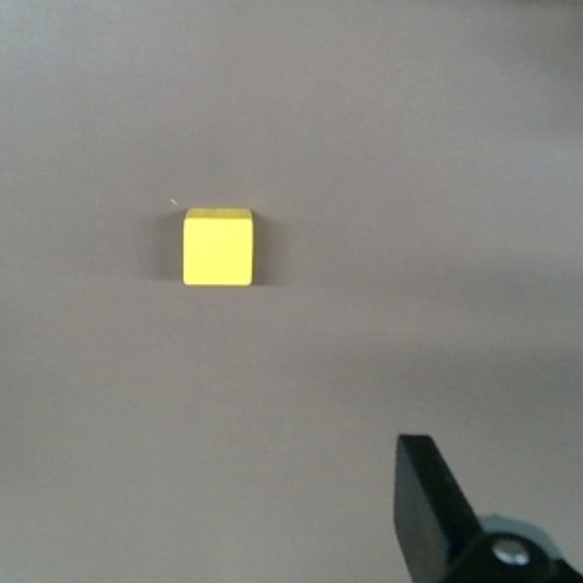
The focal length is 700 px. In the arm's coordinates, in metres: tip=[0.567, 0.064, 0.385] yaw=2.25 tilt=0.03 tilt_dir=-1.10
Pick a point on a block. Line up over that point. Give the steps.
Block: pixel (220, 247)
Going straight down, the gripper lands at: (240, 230)
Gap right in the image: about -0.014 m
Gap up in the image: about -0.011 m
Image right, in the arm's axes = (cos(yaw), sin(yaw)) = (cos(2.25), sin(2.25)) = (-0.628, 0.778)
Image up, in the arm's axes = (-sin(yaw), cos(yaw)) = (-0.778, -0.628)
Move = gap right * image right + gap up * image up = -0.014 * (-0.628, 0.778) + (-0.011) * (-0.778, -0.628) = (0.017, -0.004) m
Goal = tip + move = (0.567, 0.064) + (0.017, -0.004) = (0.584, 0.060) m
Distance to move = sqrt(0.017^2 + (-0.004)^2) = 0.017 m
Already lined up (within 0.02 m)? 0.017 < 0.02, so yes
